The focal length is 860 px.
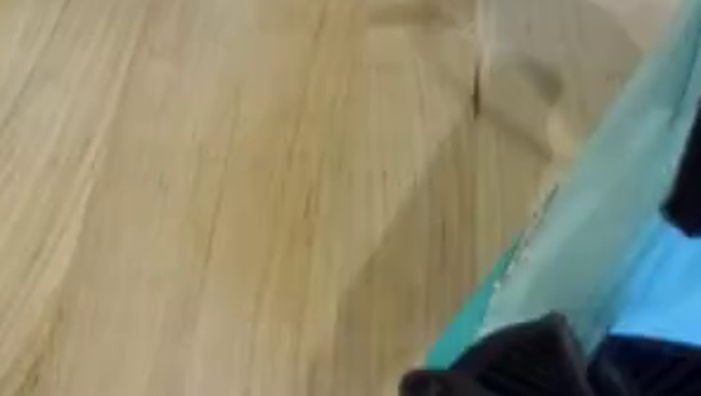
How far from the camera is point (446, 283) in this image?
0.29 m

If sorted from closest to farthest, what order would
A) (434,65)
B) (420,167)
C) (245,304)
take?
(245,304), (420,167), (434,65)

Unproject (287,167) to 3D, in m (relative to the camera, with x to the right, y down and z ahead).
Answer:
(-0.023, -0.011, 0.320)

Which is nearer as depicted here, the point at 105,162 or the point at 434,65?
the point at 105,162

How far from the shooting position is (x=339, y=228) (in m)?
0.30

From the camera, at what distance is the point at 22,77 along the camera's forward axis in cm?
34.7

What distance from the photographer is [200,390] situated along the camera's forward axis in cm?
26.9

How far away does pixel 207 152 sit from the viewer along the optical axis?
1.065 feet

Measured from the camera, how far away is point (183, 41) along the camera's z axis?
35.8cm

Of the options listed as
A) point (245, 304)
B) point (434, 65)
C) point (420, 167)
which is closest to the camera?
point (245, 304)

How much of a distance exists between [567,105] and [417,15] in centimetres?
7.5

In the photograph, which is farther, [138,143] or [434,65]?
[434,65]

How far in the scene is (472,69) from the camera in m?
0.35

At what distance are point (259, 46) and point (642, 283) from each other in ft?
0.68

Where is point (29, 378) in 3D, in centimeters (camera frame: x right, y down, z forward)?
(-10.0, 5.7, 27.2)

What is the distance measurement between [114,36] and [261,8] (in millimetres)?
60

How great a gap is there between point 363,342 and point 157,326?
6.7 centimetres

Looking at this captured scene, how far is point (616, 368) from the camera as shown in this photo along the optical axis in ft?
0.47

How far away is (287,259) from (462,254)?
61mm

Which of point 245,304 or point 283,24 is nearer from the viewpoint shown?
point 245,304

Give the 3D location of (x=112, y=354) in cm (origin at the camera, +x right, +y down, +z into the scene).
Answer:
(-7.6, 5.0, 27.7)

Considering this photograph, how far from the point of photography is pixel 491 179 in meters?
0.32

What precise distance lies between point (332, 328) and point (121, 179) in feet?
0.32
